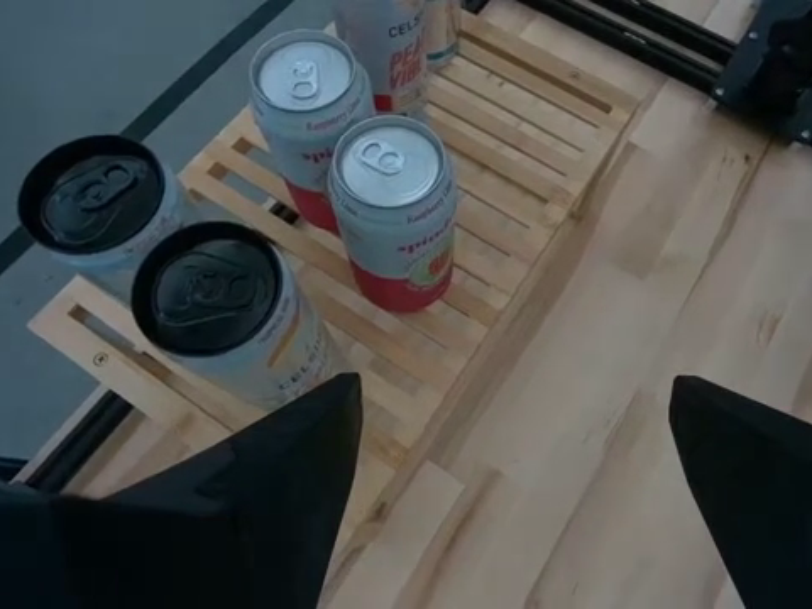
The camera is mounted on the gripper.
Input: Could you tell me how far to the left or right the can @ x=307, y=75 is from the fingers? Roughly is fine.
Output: Left 10 cm
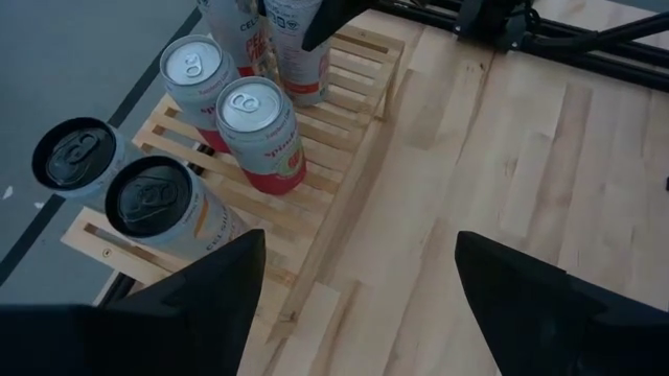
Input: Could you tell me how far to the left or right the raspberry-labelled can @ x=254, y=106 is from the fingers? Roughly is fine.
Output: Left 8 cm
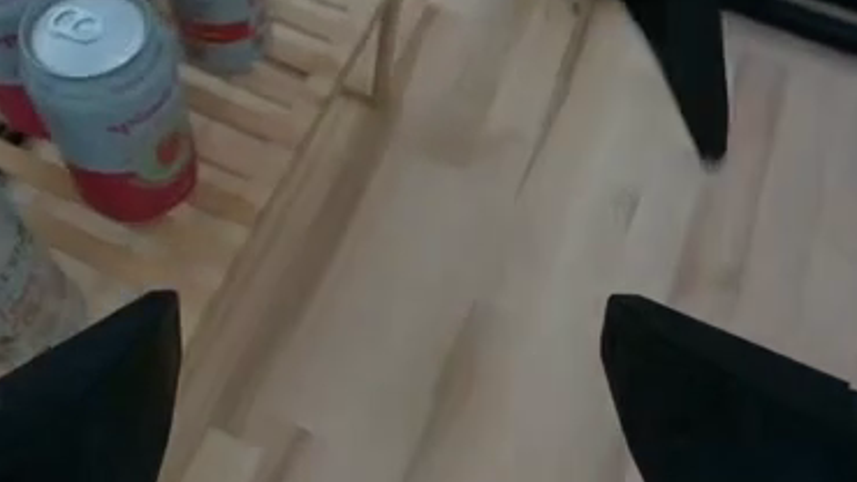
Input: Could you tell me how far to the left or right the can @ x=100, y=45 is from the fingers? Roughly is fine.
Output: Left 11 cm
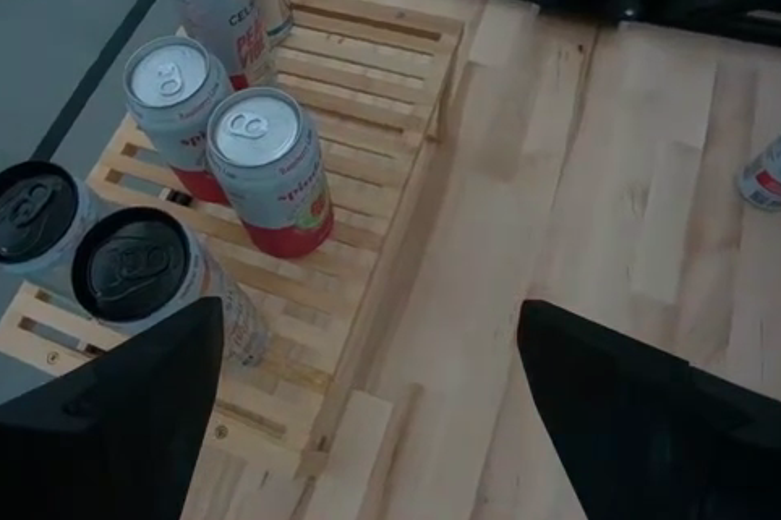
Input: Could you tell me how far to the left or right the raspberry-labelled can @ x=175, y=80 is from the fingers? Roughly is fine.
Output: Left 11 cm
